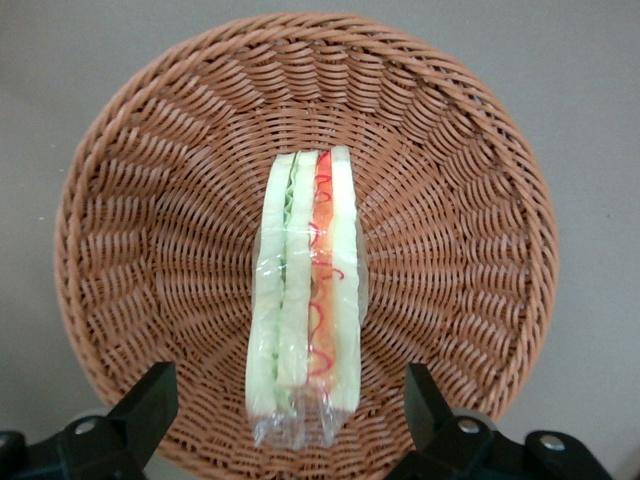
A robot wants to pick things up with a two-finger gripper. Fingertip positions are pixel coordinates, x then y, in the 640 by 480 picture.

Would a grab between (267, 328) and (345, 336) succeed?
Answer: No

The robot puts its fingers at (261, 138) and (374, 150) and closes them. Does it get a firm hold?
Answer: No

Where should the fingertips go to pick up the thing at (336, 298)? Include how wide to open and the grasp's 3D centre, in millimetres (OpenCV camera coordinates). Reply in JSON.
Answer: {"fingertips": [[234, 329], [384, 309]], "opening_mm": 72, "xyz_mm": [-7, 35, 182]}

